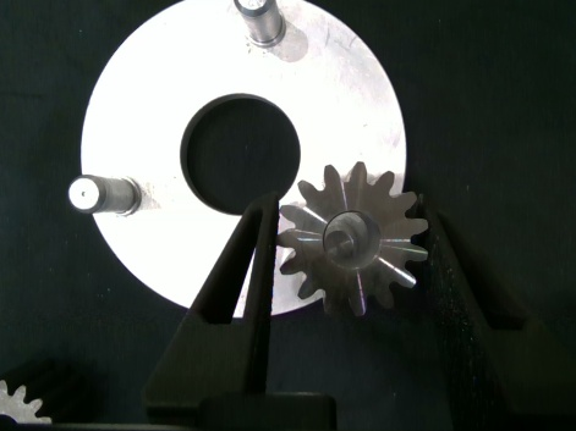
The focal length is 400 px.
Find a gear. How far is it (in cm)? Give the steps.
Pixel: (352, 232)
Edge pixels: (350, 305), (355, 165)
Size in the image = √((355 - 350)² + (305 - 165)²) = 140 px
True size ≈ 3.9 cm
Depth = focal length · true size / size in the image = 400 · 3.9 / 140 = 11.1 cm
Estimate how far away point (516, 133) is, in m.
0.168
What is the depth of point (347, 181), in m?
0.113
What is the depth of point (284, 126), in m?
0.170
